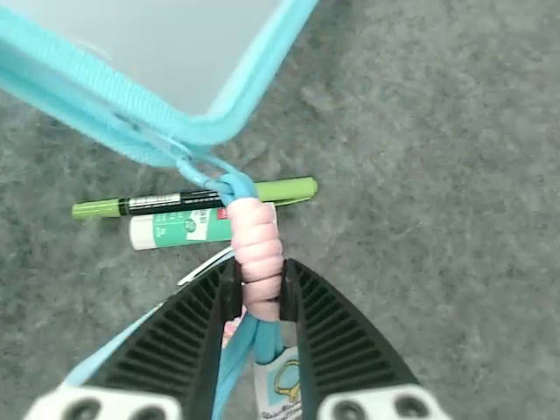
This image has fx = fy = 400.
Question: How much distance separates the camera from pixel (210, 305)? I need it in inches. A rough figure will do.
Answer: around 4 inches

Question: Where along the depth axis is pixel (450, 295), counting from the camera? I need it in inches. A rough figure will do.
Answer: around 10 inches

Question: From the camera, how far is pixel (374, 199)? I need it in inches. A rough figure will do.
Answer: around 10 inches

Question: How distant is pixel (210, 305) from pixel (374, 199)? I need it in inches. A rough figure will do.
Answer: around 7 inches

